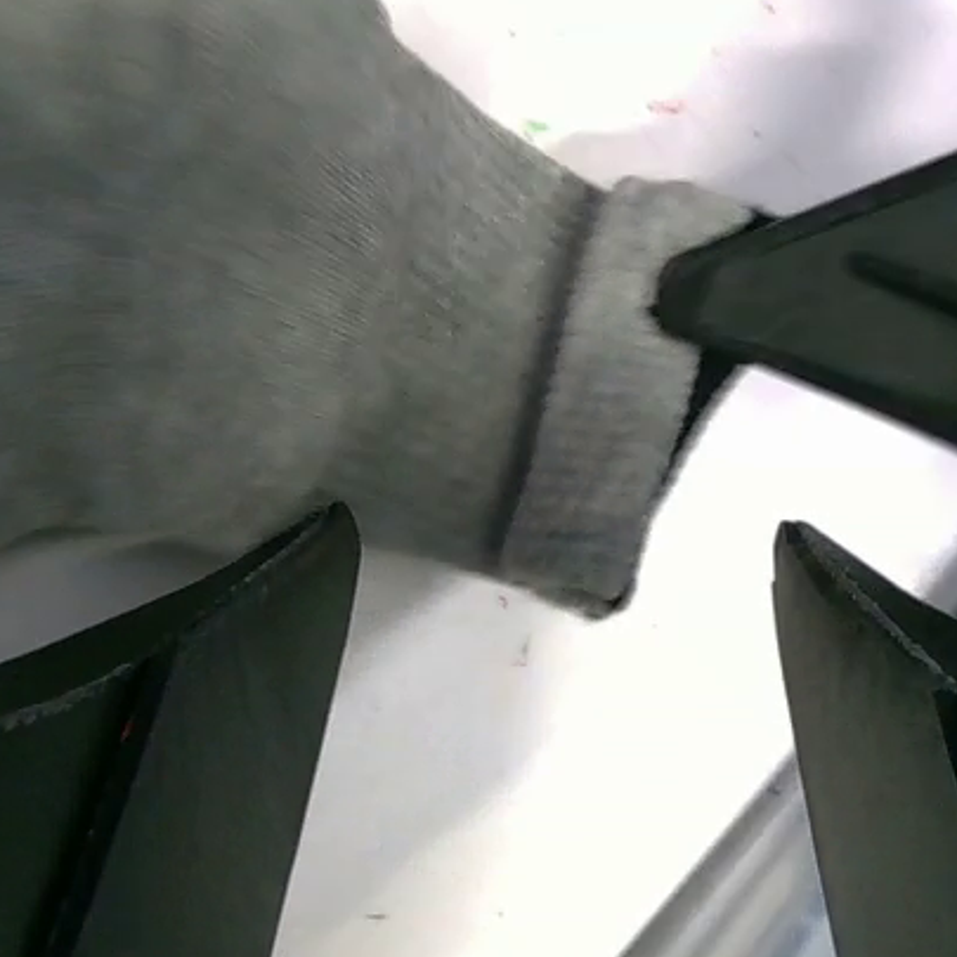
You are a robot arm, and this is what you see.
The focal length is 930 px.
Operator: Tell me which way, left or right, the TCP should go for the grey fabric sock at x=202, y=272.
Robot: Left
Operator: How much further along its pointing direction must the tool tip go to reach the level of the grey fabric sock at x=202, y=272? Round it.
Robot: Approximately 0.02 metres
